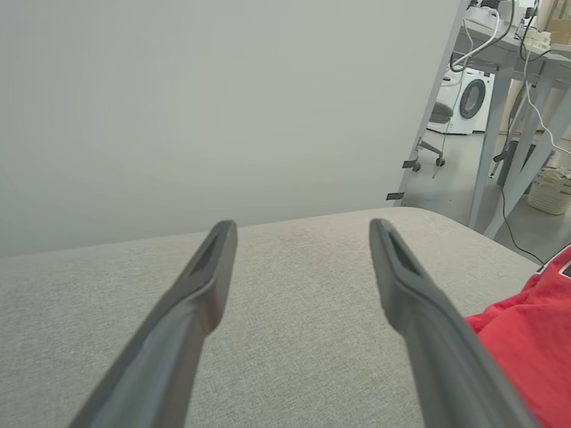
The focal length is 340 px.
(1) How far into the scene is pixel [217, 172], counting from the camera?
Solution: Looks like 0.65 m.
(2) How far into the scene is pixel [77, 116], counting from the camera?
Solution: Looks like 0.50 m.
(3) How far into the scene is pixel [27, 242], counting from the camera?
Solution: Looks like 0.55 m.
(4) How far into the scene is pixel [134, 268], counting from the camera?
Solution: Looks like 0.35 m.
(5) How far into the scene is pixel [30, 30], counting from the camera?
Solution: Looks like 0.43 m.
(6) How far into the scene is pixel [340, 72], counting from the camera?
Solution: Looks like 0.67 m.
